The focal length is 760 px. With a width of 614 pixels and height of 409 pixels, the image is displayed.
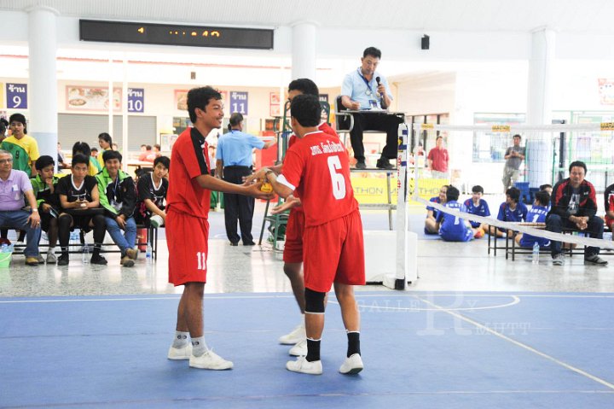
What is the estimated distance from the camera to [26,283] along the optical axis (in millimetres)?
8391

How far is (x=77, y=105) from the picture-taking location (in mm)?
32219

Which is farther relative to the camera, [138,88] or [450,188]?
[138,88]

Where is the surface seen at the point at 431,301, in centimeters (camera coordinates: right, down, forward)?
(125, 97, 761)

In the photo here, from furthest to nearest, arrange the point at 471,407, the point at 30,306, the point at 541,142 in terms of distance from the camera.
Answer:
the point at 541,142 > the point at 30,306 > the point at 471,407

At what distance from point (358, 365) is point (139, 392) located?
1.35m

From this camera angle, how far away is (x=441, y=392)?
4520mm

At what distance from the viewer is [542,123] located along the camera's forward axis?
18047 millimetres

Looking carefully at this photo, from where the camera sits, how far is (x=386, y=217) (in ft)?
58.7

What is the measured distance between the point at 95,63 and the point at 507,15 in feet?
53.8

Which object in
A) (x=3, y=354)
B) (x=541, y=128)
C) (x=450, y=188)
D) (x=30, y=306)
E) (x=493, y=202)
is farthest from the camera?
(x=493, y=202)

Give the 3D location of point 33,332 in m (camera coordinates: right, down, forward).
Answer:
(-2.15, 1.01, 5.99)

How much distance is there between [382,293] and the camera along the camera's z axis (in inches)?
320

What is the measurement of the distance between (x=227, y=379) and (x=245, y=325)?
1.60m

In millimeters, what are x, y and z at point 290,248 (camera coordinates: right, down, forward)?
(-117, 306, 5348)

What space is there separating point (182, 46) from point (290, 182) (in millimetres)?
13251

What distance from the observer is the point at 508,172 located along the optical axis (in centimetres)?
1672

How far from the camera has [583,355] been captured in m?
5.48

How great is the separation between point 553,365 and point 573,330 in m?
1.34

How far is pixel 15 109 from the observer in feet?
93.7

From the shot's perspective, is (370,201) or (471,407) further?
(370,201)

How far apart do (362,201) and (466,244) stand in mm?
5647

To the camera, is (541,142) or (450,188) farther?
(541,142)
